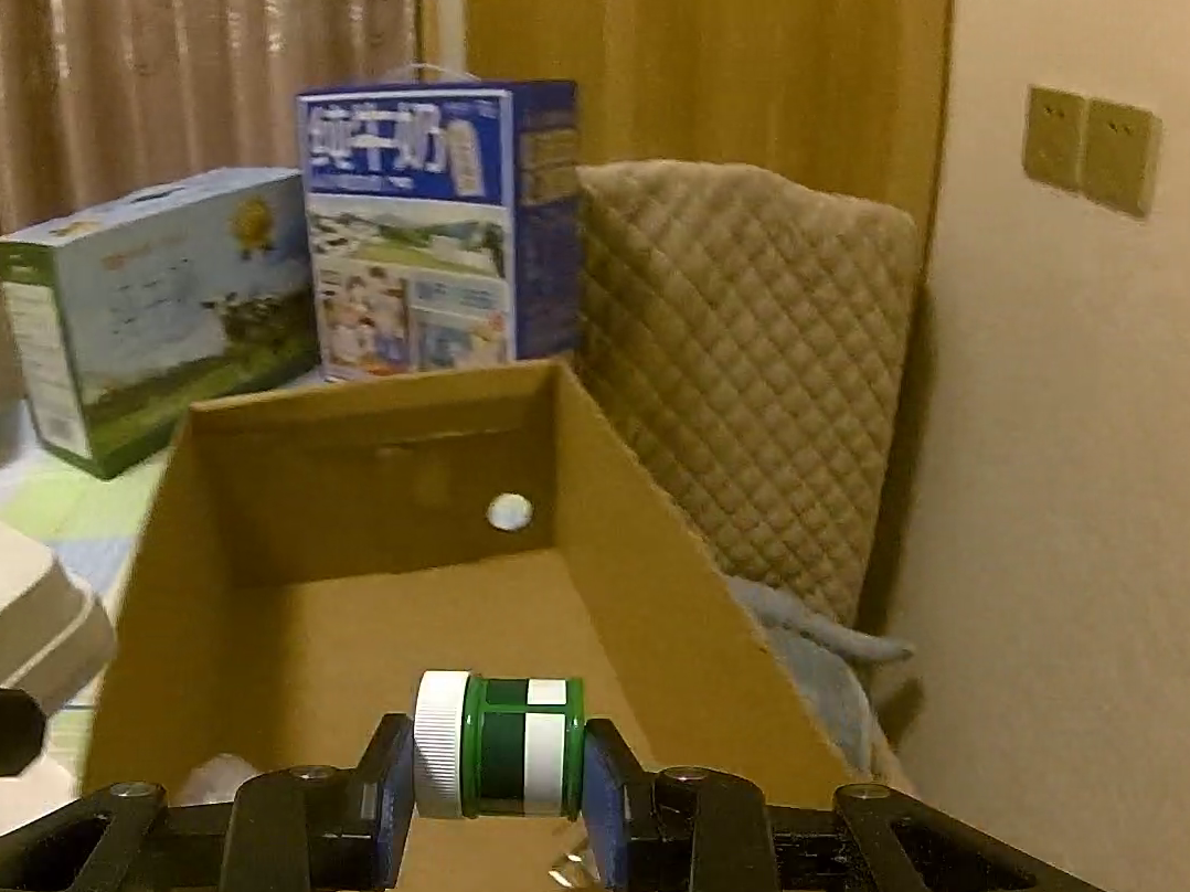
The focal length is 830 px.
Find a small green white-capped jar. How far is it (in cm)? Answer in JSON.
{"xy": [496, 744], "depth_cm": 13.6}
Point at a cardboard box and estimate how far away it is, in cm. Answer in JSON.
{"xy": [441, 197], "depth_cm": 59.4}
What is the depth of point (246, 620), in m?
0.473
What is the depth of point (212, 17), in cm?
123.9
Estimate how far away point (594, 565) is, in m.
0.443
